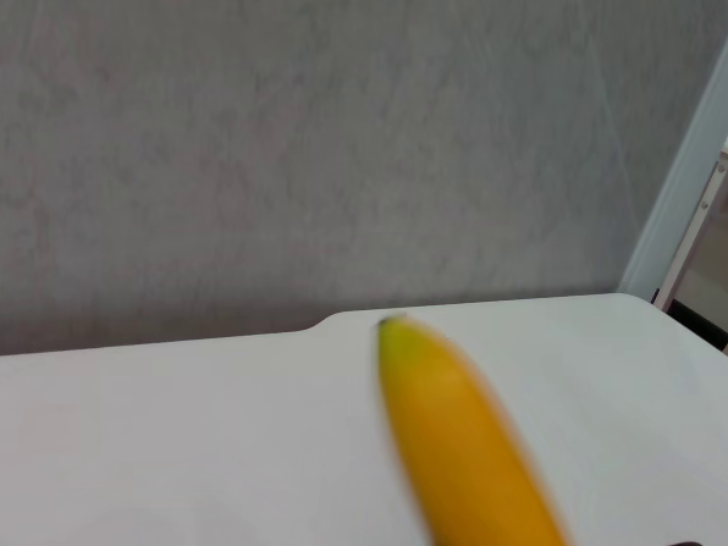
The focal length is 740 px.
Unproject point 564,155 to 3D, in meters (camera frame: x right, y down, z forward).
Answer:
(0.175, -0.102, 0.653)

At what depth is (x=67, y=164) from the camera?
0.482m

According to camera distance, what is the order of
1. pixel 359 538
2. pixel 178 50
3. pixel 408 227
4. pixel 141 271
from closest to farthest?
pixel 359 538
pixel 178 50
pixel 141 271
pixel 408 227

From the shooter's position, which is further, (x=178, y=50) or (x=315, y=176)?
(x=315, y=176)

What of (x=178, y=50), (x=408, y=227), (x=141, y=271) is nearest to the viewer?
(x=178, y=50)

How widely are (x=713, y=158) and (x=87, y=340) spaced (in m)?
0.598

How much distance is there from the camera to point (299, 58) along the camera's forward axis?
50.8cm

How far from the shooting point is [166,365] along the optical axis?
515 millimetres

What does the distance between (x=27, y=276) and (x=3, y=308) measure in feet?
0.094

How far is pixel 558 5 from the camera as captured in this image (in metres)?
0.565

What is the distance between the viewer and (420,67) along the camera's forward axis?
0.548 m

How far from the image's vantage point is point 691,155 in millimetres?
723

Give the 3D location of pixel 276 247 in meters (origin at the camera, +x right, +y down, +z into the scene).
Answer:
(-0.069, -0.020, 0.583)

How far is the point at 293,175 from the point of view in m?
0.555

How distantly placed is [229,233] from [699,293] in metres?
2.011

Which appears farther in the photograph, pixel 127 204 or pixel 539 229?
pixel 539 229

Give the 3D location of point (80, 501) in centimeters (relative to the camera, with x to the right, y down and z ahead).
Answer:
(-15.0, 12.1, 39.6)

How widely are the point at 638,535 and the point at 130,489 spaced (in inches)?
12.05

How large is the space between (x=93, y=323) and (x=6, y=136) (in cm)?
15.2

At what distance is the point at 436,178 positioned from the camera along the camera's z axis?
2.002ft

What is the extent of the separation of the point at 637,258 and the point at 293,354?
0.407 meters

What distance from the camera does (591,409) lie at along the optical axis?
0.581 meters
